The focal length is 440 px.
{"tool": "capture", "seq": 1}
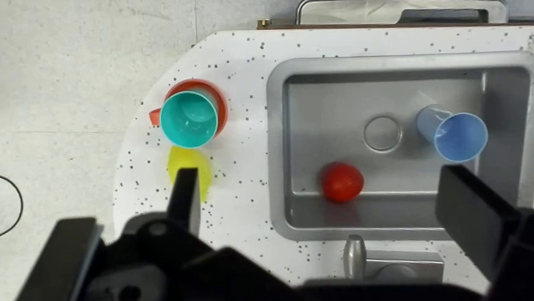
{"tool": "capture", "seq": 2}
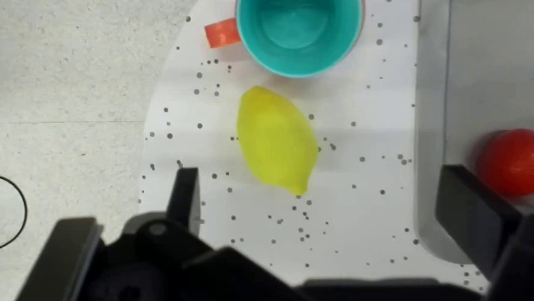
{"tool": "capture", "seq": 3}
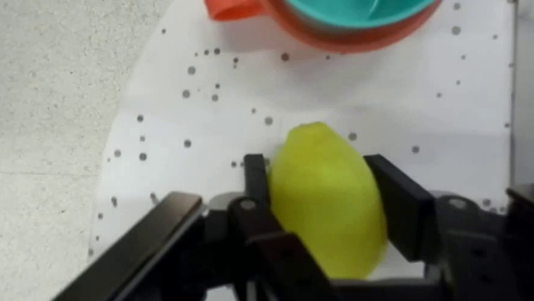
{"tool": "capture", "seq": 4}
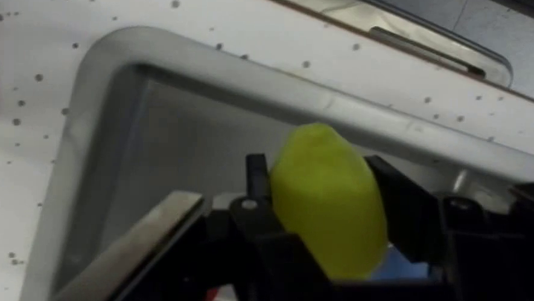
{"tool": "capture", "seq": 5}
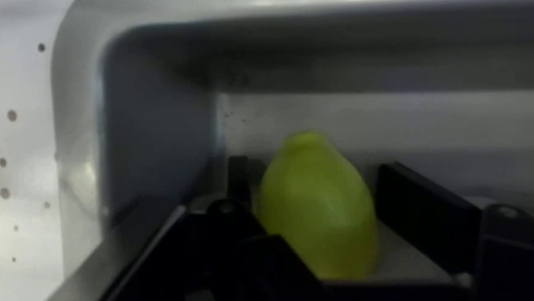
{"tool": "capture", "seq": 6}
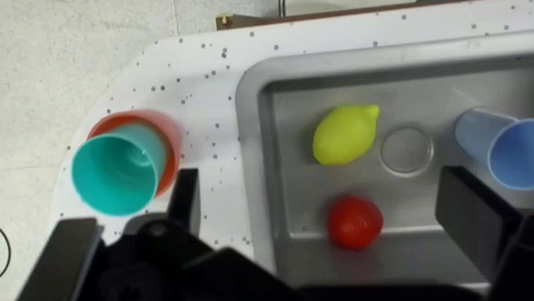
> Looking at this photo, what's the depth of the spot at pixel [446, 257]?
34.4 cm.
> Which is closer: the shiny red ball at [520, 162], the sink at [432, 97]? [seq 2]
The sink.
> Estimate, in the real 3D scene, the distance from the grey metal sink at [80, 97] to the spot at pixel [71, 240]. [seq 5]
3.8 cm.
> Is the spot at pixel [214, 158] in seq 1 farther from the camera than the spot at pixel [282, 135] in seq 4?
Yes.
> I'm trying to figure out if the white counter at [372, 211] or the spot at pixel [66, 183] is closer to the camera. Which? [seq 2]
The white counter at [372, 211].
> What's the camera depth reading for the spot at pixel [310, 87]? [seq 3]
17.2 cm.
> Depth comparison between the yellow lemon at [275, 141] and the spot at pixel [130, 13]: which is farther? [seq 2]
The spot at pixel [130, 13].
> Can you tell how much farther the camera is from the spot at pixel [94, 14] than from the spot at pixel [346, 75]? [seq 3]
55.8 cm.
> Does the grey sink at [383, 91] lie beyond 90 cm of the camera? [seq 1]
No.
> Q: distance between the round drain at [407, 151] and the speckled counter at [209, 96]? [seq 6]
16.4 cm.
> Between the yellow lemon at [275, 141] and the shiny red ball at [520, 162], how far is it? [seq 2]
16.2 cm.
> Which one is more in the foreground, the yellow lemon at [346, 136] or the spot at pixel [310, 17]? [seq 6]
The spot at pixel [310, 17].
